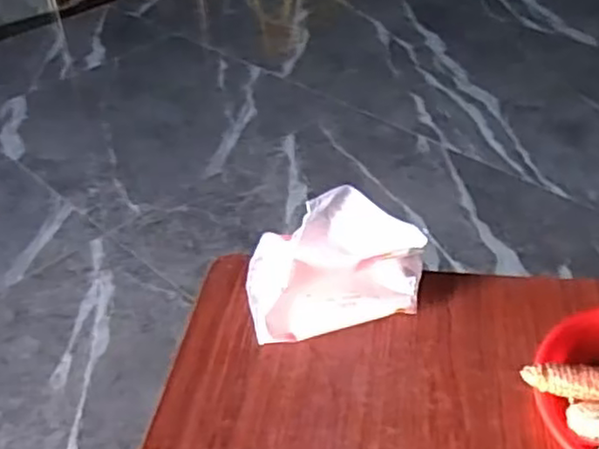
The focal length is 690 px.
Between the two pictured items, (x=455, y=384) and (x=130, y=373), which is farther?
(x=130, y=373)

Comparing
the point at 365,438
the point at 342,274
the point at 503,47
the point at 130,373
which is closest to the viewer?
the point at 365,438

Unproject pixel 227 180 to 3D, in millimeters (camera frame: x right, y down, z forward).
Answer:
(-184, -110, 1763)

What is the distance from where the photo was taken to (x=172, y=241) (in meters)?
1.555

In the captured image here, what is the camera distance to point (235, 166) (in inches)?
71.66

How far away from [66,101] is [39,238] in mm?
720

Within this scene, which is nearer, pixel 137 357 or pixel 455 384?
pixel 455 384

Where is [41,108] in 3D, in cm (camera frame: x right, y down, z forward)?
(-77.6, -34.8, 209.0)

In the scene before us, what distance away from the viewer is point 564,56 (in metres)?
2.472

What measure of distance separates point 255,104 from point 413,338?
60.37 inches

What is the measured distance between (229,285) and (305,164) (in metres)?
1.064

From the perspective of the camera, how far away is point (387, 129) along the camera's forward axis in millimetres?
1878

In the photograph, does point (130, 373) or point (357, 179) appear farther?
point (357, 179)

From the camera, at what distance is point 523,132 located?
6.492 ft

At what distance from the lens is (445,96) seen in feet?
6.884

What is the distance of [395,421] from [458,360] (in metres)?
0.096

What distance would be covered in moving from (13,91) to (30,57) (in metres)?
0.224

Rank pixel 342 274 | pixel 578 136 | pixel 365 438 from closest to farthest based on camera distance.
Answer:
1. pixel 365 438
2. pixel 342 274
3. pixel 578 136

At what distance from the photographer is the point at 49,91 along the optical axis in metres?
2.180

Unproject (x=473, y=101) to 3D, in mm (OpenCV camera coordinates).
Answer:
(517, -365, 2085)

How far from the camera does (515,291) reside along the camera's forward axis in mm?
707

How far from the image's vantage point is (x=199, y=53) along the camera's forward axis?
94.42 inches

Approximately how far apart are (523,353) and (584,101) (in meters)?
1.719
